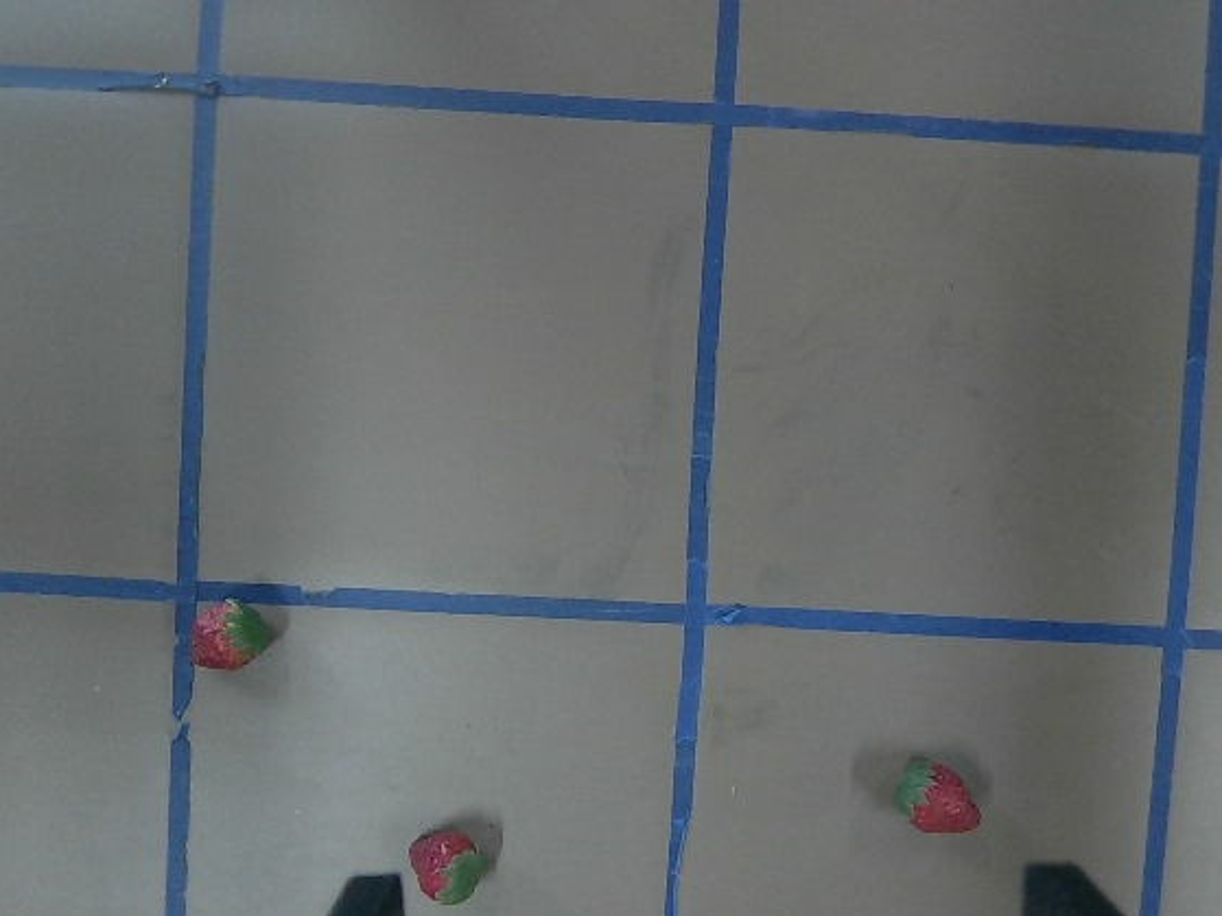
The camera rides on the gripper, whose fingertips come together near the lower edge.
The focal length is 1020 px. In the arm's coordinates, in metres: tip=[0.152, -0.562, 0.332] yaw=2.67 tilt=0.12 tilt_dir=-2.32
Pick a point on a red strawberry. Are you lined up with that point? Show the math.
Red strawberry: at (930, 796)
Going straight down, the gripper lands at: (643, 654)
Error right in the image ≈ 0.129 m
Error up in the image ≈ -0.067 m
Image right, in the arm's axes = (cos(yaw), sin(yaw)) = (cos(2.67), sin(2.67)) = (-0.891, 0.454)
Image up, in the arm's axes = (-sin(yaw), cos(yaw)) = (-0.454, -0.891)
Move = error right × image right + error up × image up = 0.129 × (-0.891, 0.454) + (-0.067) × (-0.454, -0.891) = (-0.085, 0.118) m
Goal = tip + move = (0.152, -0.562) + (-0.085, 0.118) = (0.067, -0.444) m
Distance to move = √((-0.085)² + 0.118²) = 0.145 m
Lined up (within 0.02 m)? 0.145 ≥ 0.02, so no
